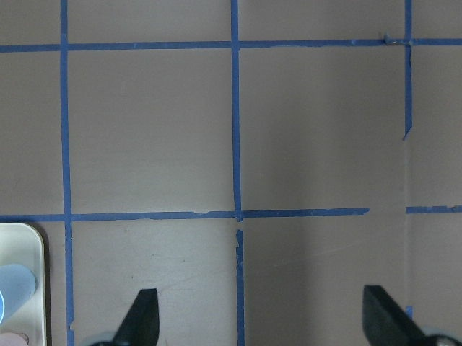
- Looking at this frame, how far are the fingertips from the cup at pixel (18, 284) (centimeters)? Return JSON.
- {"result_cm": 40.1}
